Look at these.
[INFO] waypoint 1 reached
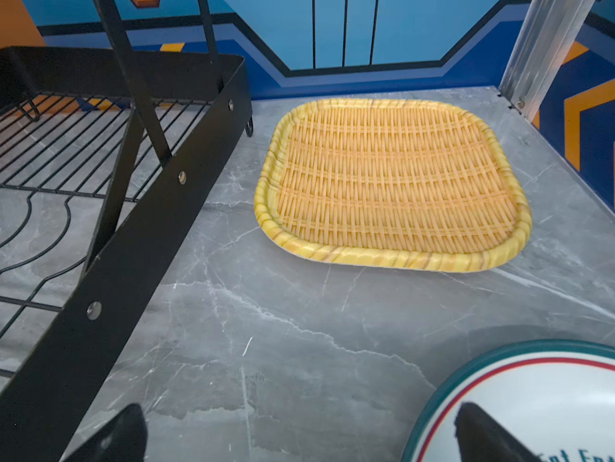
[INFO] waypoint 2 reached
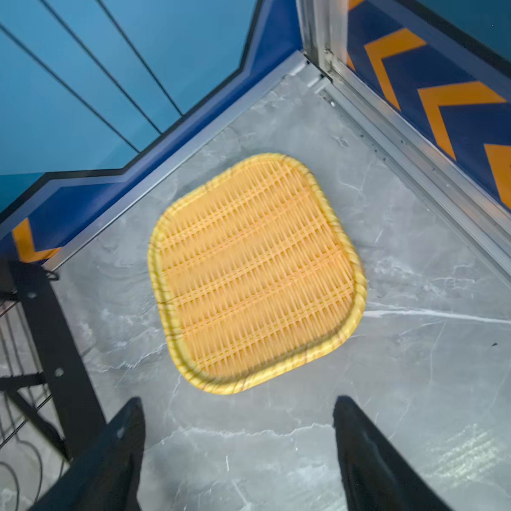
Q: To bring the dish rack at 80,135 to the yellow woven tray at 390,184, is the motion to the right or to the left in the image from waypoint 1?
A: right
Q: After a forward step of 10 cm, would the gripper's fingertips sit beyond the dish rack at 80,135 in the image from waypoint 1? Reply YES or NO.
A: NO
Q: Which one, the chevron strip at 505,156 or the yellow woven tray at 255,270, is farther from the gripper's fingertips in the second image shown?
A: the chevron strip
